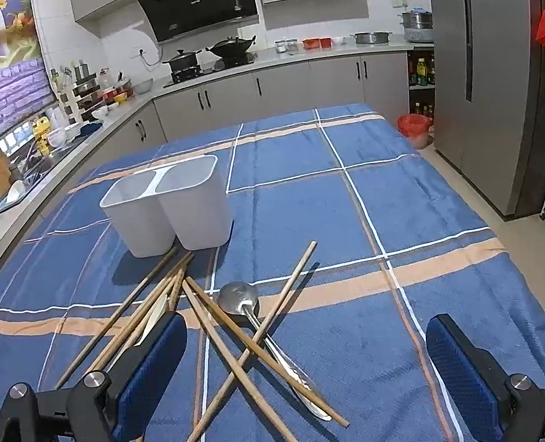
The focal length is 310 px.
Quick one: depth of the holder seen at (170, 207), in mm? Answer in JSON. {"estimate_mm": 341}
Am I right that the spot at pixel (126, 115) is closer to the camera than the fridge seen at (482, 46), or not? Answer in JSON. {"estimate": false}
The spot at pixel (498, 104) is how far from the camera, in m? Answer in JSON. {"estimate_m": 1.143}
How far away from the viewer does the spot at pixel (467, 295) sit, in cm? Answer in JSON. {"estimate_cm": 23.4}
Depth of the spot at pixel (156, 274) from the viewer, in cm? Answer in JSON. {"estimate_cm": 36.1}
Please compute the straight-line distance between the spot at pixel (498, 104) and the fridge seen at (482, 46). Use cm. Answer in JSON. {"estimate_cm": 31.8}
